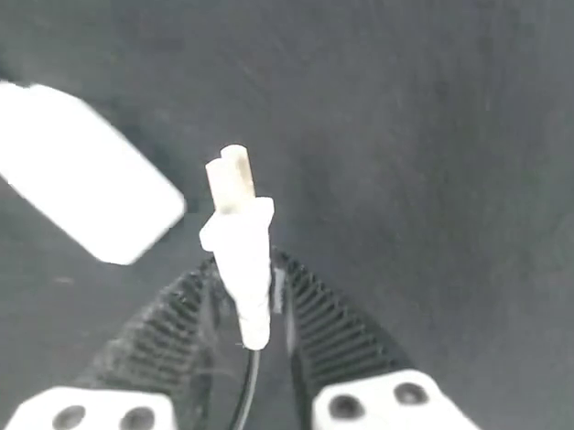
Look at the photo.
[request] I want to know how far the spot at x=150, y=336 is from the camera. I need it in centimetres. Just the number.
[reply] 9.1
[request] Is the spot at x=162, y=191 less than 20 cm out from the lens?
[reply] yes
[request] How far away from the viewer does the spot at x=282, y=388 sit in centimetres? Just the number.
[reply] 17.9
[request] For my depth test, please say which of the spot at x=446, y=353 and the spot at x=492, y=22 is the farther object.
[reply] spot at x=446, y=353
